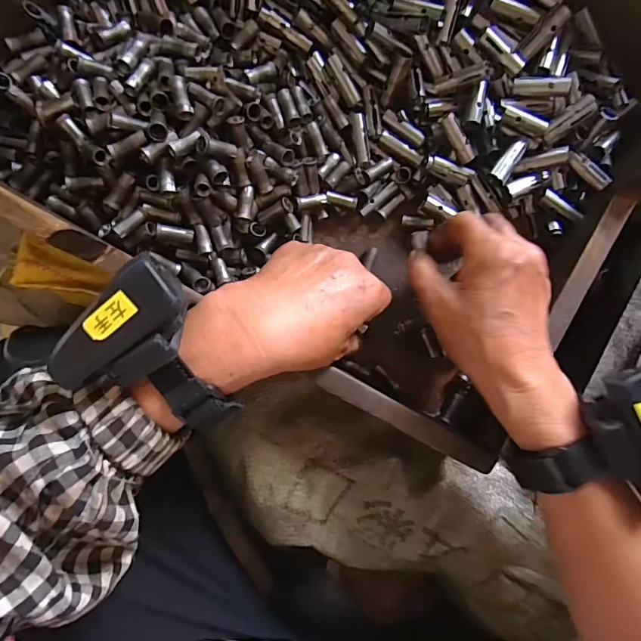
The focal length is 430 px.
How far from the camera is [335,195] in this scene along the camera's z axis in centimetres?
32.7

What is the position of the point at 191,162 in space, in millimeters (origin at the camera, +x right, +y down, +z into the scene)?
(-84, -103, 282)

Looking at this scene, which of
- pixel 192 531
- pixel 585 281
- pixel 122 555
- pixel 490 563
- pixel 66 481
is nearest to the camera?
pixel 66 481

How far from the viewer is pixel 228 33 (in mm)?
306

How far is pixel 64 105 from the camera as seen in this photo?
27.7cm

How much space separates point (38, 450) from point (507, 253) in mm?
273

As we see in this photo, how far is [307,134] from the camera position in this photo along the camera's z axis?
0.31 m

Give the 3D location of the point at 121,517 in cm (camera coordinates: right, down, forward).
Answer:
(-10.5, 10.4, 22.9)

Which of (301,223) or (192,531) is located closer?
(301,223)

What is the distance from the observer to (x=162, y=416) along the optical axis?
231 mm

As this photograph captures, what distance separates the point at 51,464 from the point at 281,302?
138 mm

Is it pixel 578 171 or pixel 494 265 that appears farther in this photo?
pixel 578 171

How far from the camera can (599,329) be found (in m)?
0.34

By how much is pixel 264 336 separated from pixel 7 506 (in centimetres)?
15.5

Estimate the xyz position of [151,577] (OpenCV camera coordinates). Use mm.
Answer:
(-130, 198, 335)

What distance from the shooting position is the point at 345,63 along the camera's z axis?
32.7 cm

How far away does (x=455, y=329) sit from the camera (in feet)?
0.86

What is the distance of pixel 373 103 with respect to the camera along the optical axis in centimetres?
32.7

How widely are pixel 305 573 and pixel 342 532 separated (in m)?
0.30

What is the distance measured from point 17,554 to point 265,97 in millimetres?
307

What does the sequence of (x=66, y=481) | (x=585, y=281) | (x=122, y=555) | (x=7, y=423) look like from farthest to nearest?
(x=585, y=281)
(x=122, y=555)
(x=7, y=423)
(x=66, y=481)

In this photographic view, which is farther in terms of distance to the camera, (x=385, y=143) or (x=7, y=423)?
(x=385, y=143)

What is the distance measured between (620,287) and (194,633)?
431 millimetres
